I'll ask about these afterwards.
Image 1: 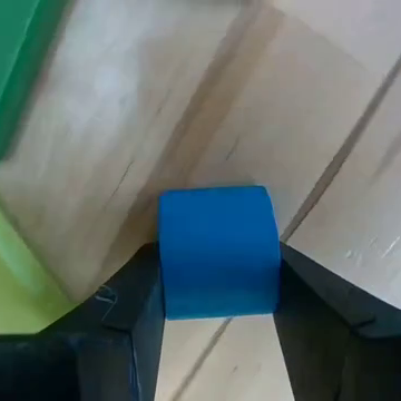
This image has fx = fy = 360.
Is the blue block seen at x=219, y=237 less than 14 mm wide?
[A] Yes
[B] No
[B]
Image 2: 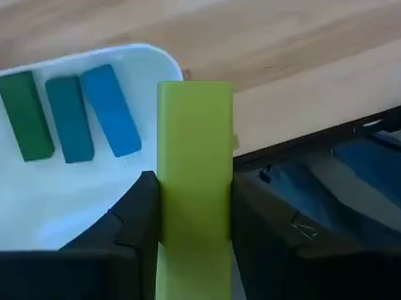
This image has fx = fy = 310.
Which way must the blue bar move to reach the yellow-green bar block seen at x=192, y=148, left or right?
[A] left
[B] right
[B]
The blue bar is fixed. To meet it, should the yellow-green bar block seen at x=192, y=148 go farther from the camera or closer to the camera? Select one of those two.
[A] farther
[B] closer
[A]
